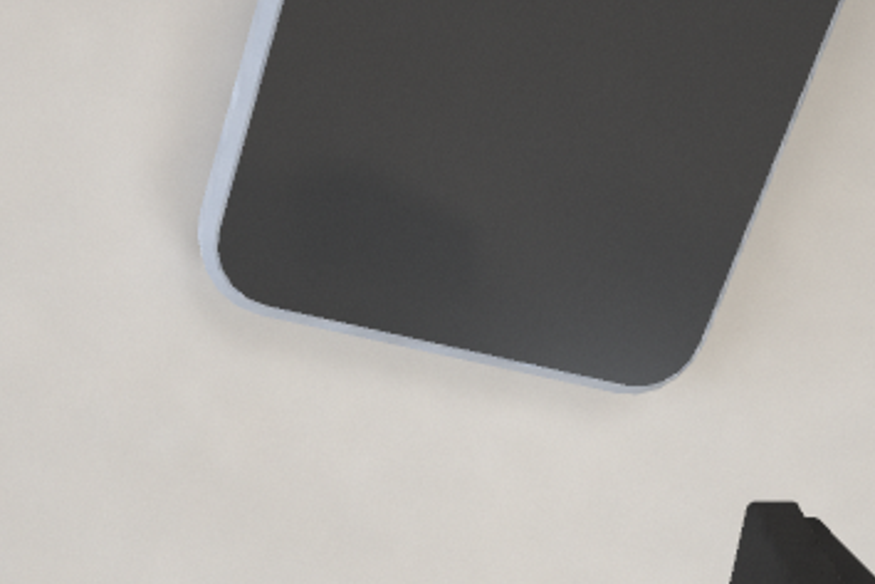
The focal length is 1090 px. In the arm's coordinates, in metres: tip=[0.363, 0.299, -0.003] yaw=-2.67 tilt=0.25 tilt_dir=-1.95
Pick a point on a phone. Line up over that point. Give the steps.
Phone: at (557, 6)
Where the gripper would land: (193, 370)
Gap right in the picture ~ 0.047 m
Gap up in the picture ~ 0.049 m
Picture right, in the arm's axes = (cos(yaw), sin(yaw)) = (cos(-2.67), sin(-2.67)) = (-0.891, -0.454)
Picture up, in the arm's axes = (-sin(yaw), cos(yaw)) = (0.454, -0.891)
Move = gap right * picture right + gap up * picture up = 0.047 * (-0.891, -0.454) + 0.049 * (0.454, -0.891) = (-0.020, -0.065) m
Target = tip + move = (0.363, 0.299) + (-0.020, -0.065) = (0.343, 0.234) m
Length of the move = sqrt((-0.020)**2 + (-0.065)**2) = 0.068 m
Lined up before the move (within 0.02 m)? 0.068 >= 0.02, so no
